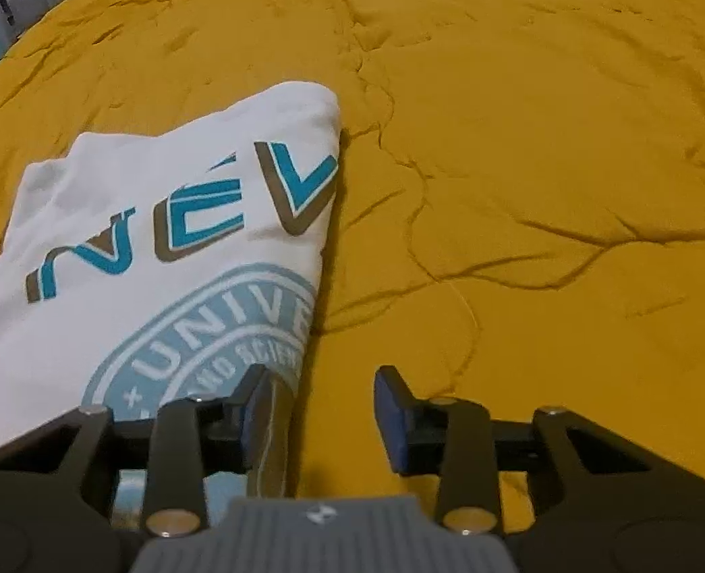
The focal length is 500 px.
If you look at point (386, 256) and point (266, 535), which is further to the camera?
point (386, 256)

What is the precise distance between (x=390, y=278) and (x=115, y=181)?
227 mm

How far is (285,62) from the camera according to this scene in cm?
49.4

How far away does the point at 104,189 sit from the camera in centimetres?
34.3

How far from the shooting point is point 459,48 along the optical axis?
1.459 ft

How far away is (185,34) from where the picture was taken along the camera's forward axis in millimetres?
663

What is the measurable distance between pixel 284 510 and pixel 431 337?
0.18m

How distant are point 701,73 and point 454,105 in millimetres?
236

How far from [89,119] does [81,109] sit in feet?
0.16

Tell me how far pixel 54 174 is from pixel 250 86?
215 millimetres

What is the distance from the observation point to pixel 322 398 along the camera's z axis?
23.2 cm

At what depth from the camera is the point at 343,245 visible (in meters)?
0.29

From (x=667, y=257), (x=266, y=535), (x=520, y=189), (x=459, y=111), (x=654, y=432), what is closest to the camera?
(x=266, y=535)

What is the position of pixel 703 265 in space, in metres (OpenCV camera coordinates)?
(0.191, -0.008, 0.226)

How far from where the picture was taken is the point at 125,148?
37.1 centimetres

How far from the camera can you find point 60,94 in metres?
0.60

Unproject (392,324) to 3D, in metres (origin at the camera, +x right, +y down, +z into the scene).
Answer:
(0.020, 0.019, 0.251)

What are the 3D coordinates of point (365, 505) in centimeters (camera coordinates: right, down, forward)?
(0.2, 2.9, 6.3)

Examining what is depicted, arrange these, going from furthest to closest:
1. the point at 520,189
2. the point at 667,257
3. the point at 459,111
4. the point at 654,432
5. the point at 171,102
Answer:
the point at 171,102 → the point at 459,111 → the point at 520,189 → the point at 667,257 → the point at 654,432

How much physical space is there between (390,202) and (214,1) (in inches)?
28.57

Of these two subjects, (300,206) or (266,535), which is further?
(300,206)

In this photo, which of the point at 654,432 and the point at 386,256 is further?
the point at 386,256

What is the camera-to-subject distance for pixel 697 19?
441mm
